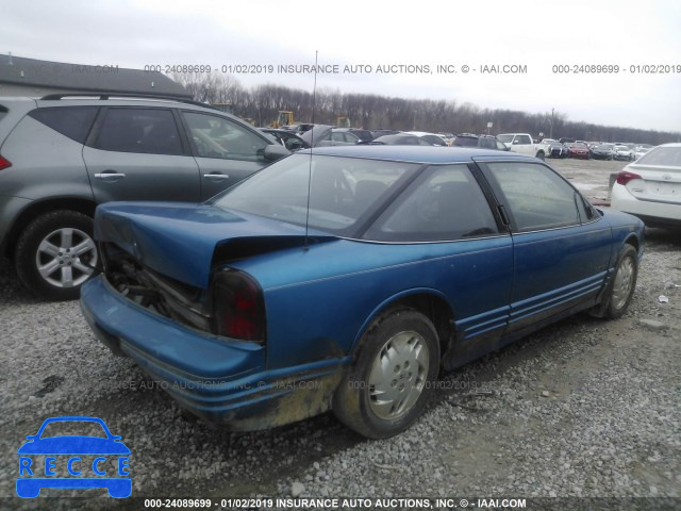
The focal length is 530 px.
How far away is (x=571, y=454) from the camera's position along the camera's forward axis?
262 cm

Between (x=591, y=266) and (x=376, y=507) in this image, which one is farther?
(x=591, y=266)

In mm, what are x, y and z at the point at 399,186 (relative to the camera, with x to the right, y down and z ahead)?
(317, -368, 2838)

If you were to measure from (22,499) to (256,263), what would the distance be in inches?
53.0

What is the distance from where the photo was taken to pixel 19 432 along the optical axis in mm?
2566

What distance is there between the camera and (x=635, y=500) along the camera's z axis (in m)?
2.31

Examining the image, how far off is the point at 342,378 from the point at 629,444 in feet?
5.15

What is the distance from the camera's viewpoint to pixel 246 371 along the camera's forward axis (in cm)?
208

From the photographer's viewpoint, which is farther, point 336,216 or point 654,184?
point 654,184

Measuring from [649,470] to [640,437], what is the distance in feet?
0.97

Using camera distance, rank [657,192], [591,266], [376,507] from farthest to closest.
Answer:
[657,192]
[591,266]
[376,507]

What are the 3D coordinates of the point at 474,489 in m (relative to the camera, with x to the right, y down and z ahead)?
(0.59, 1.03, 2.34)

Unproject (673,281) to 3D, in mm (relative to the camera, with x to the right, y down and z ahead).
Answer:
(3582, 281, 5695)

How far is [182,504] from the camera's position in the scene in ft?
7.11

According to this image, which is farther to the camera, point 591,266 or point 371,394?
point 591,266

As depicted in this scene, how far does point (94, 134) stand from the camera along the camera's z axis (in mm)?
4582

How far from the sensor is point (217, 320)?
2182 millimetres

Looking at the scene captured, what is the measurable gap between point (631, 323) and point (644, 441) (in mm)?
2013

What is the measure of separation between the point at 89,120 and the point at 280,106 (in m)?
2.13

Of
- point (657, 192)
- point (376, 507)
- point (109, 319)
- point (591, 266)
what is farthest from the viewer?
point (657, 192)

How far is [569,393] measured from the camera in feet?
10.6

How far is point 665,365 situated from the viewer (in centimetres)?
365

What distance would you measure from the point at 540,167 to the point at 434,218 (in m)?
1.47
